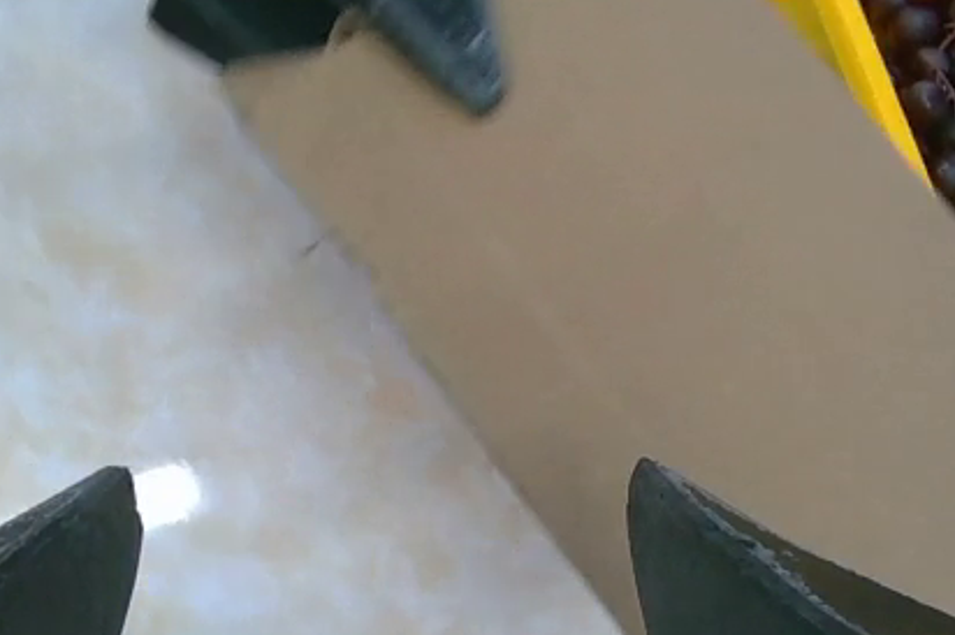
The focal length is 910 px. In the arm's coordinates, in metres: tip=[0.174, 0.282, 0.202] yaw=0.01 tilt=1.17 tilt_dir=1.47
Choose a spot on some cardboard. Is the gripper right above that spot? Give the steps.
Cardboard: at (678, 260)
Spot straight below the gripper: (256, 562)
Offset right in the picture: about 0.073 m
Offset up in the picture: about 0.056 m
Picture right, in the arm's axes = (cos(yaw), sin(yaw)) = (cos(0.01), sin(0.01)) = (1.000, 0.010)
Picture up, in the arm's axes = (-sin(yaw), cos(yaw)) = (-0.010, 1.000)
Move = offset right * picture right + offset up * picture up = 0.073 * (1.000, 0.010) + 0.056 * (-0.010, 1.000) = (0.072, 0.057) m
Target = tip + move = (0.174, 0.282) + (0.072, 0.057) = (0.246, 0.339) m
Length of the move = sqrt(0.072^2 + 0.057^2) = 0.092 m
Lined up (within 0.02 m)? 0.092 >= 0.02, so no
